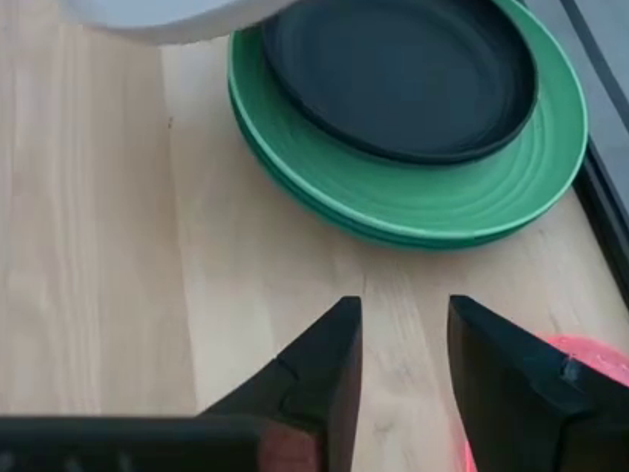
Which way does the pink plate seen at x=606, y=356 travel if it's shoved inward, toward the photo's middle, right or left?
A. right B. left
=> B. left
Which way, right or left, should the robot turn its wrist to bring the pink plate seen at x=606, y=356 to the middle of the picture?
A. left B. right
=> B. right
